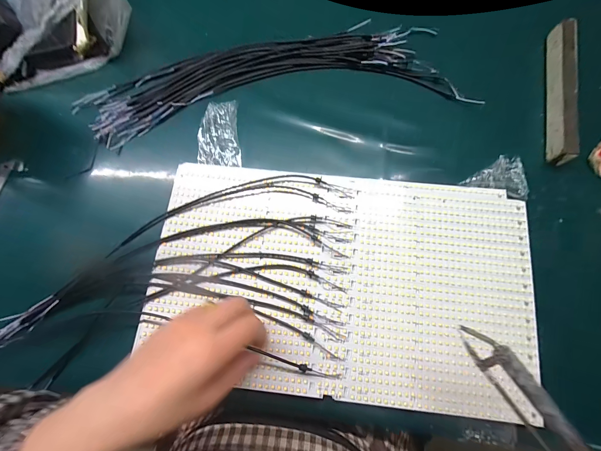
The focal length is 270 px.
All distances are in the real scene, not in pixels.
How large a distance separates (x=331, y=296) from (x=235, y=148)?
9.09 inches

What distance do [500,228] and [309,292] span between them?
0.233 metres

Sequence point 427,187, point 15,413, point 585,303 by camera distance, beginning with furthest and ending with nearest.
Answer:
point 585,303 > point 427,187 > point 15,413

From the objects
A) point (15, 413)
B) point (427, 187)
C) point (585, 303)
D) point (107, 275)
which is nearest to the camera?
point (15, 413)

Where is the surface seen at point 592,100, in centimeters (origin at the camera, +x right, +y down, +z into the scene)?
(39.4, -16.9, 36.5)

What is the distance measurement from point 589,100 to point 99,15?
69.9cm

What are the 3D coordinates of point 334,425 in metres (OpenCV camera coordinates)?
(0.045, 0.268, 0.363)

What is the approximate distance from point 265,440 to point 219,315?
0.191 meters

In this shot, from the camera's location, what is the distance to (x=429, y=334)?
0.951ft

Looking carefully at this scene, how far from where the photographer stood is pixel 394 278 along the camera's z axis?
303 mm

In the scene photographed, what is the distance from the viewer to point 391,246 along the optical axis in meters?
0.312

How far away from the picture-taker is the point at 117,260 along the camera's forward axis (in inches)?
12.41

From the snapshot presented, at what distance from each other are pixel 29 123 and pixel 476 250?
0.636m

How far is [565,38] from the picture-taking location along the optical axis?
355 mm

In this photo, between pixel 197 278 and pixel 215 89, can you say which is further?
pixel 215 89

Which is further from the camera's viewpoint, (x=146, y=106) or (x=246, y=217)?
(x=146, y=106)

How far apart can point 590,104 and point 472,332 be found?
386 mm

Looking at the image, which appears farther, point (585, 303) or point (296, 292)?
point (585, 303)

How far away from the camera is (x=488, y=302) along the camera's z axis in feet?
0.966

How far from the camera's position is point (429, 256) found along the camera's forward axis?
308 mm

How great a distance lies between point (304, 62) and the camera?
0.388m

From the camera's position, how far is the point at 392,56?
37.7cm

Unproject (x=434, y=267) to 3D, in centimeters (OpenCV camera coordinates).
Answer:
(15.2, 4.7, 30.6)
